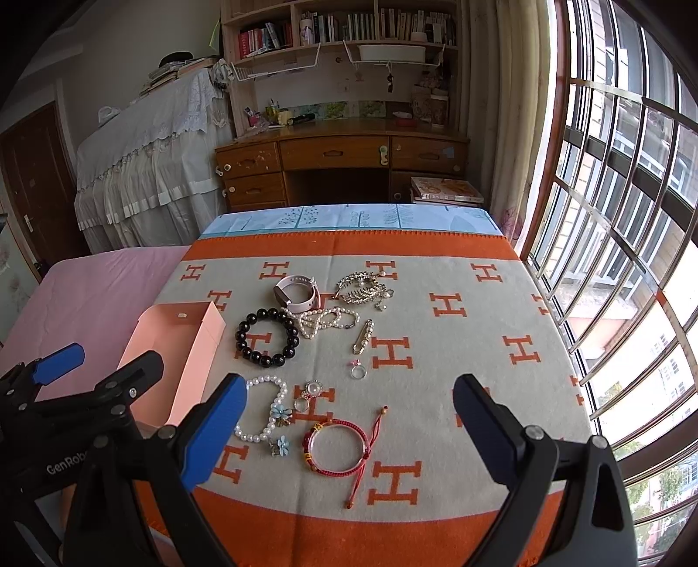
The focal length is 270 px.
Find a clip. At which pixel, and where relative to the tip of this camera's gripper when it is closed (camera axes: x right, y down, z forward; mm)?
[363, 336], offset (15, 6, 193)

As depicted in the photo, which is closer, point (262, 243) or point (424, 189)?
point (262, 243)

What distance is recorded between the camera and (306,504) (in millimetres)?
190

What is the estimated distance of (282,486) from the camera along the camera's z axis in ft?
0.666

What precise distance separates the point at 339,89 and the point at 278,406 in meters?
1.638

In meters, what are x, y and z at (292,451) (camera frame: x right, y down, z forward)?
(-0.057, 0.149, 0.230)

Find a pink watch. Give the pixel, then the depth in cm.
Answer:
(296, 293), 38.4 cm

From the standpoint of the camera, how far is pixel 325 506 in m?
0.189

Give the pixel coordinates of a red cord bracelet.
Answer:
(338,444)

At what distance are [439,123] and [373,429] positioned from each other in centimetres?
132.8

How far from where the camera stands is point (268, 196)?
1213mm

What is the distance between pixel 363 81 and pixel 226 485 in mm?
1739

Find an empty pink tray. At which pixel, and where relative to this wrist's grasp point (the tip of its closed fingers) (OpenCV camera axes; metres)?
(209, 340), offset (-0.181, 0.015, 0.176)

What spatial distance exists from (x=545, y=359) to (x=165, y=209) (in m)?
1.670

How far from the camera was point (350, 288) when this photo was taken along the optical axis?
0.385 metres

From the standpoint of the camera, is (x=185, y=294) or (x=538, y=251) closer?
(x=185, y=294)

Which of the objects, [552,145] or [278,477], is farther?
[552,145]

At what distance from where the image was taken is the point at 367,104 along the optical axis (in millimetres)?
1252

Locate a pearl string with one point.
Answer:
(323, 320)

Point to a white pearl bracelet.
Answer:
[261, 410]

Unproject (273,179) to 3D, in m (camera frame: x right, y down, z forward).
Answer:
(-0.364, -0.579, 1.142)

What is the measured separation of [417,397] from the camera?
0.863ft

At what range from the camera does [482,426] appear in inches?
3.18
